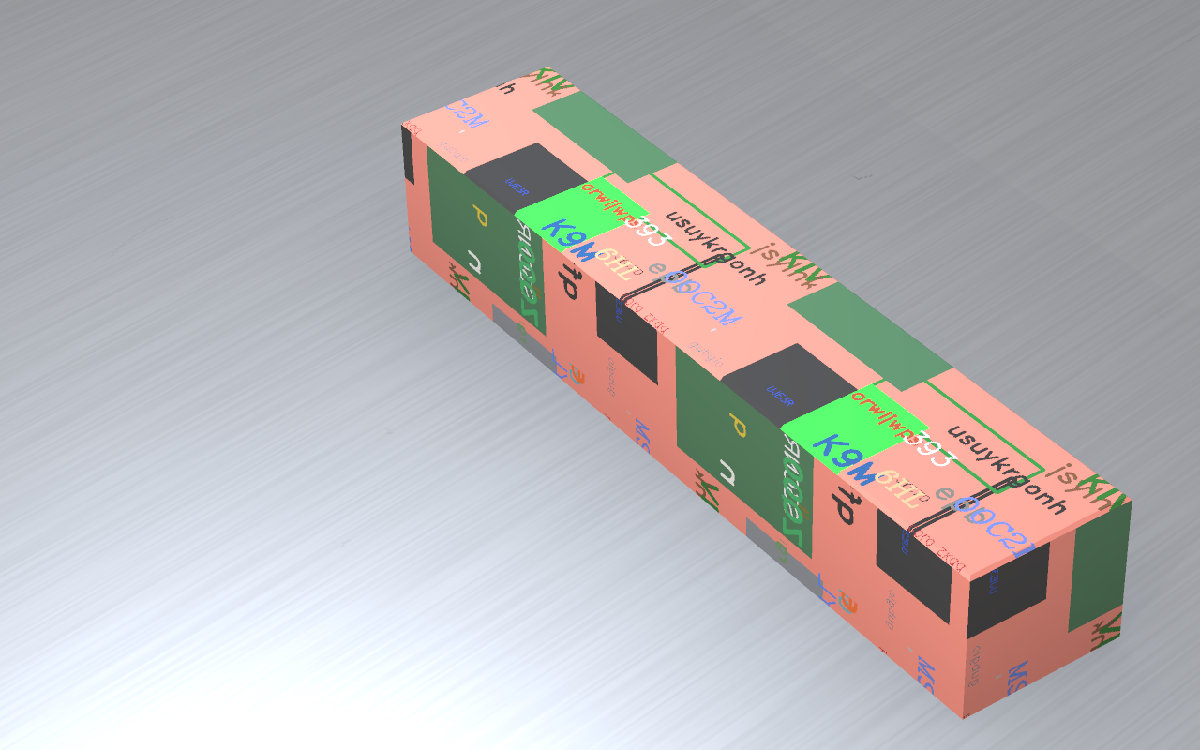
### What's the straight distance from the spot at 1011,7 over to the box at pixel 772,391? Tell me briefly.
Around 23.3 cm, point to point.

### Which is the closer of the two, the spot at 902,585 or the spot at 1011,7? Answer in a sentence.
It's the spot at 902,585.

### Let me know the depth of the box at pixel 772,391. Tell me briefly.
70.3 cm, roughly.

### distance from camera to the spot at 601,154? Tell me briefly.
Depth: 77.8 cm.

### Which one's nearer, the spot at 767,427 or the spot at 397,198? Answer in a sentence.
The spot at 767,427 is closer.

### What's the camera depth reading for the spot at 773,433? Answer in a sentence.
It's about 69.7 cm away.

